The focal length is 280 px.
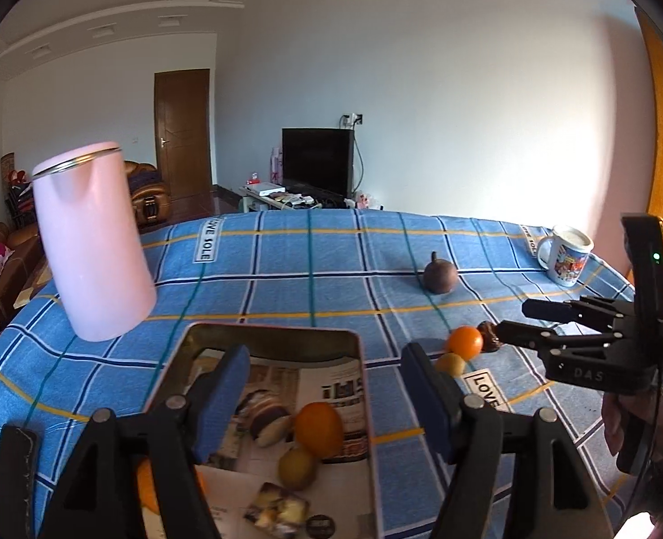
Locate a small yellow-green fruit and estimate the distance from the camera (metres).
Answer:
(298,468), 0.136 metres

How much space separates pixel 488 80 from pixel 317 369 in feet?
4.60

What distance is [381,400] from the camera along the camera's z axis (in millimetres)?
209

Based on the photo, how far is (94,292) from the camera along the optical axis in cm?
21.5

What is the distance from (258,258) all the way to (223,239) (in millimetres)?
66

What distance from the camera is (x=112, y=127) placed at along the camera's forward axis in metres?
2.50

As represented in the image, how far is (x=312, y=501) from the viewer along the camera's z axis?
13.0 centimetres

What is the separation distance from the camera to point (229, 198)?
356.4cm

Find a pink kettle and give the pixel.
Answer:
(92, 243)

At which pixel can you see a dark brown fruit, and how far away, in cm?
(267,421), 15.6 cm

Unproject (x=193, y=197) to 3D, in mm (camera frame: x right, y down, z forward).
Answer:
(-2158, -1147, 3830)

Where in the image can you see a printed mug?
(566,257)

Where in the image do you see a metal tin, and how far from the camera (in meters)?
(269, 338), 0.227 meters

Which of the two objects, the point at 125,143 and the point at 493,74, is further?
the point at 125,143

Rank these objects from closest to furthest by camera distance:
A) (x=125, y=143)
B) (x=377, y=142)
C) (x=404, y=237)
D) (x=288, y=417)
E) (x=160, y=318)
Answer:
(x=288, y=417), (x=160, y=318), (x=404, y=237), (x=377, y=142), (x=125, y=143)

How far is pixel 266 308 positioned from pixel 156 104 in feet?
14.13

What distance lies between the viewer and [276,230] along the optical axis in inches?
16.05

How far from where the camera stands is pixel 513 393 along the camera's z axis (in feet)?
0.67

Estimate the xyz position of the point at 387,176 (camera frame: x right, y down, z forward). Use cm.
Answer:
(34.1, -56.2, 157.6)

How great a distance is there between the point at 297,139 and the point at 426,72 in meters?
1.05

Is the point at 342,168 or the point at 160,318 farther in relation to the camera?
the point at 342,168

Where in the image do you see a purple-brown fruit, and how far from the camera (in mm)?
[441,277], 342 mm

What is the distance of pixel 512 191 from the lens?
40.66 inches
